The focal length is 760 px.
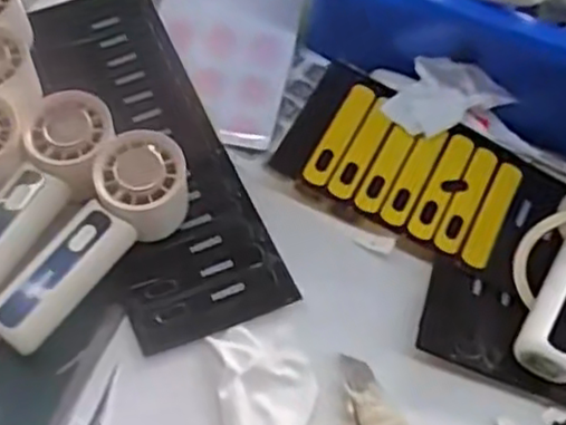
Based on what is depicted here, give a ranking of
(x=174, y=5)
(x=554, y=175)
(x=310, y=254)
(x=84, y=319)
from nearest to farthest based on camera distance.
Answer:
(x=84, y=319) → (x=310, y=254) → (x=554, y=175) → (x=174, y=5)

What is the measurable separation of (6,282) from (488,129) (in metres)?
0.36

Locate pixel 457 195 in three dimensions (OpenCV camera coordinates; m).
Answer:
(0.117, -0.011, 0.533)

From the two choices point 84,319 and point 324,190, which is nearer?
point 84,319

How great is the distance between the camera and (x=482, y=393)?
46.4 centimetres

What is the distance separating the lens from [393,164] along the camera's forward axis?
1.765ft

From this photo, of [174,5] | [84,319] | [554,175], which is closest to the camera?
[84,319]

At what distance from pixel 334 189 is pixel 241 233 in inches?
2.81

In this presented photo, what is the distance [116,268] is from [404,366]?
0.19m

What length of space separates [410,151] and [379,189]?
39 millimetres

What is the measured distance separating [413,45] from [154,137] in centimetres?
21.2

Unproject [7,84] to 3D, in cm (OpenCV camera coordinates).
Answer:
(-18.6, -8.7, 49.9)

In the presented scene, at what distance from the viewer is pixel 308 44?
0.61m

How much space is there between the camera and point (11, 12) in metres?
0.53

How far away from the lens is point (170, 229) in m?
0.49

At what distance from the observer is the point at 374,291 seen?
0.49 metres

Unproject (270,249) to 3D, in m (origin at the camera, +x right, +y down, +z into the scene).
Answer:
(-0.008, 0.024, 0.498)

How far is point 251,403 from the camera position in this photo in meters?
0.44

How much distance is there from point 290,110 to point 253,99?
30mm

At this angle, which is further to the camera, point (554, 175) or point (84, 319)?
point (554, 175)

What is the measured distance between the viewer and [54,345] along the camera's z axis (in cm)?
44.9

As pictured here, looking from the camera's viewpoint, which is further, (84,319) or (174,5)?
(174,5)

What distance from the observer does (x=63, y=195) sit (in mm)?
481
